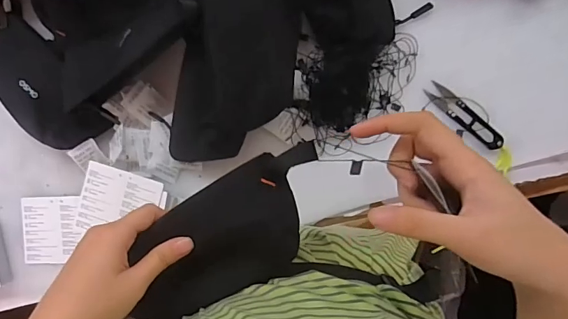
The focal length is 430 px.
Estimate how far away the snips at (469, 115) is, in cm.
48.9
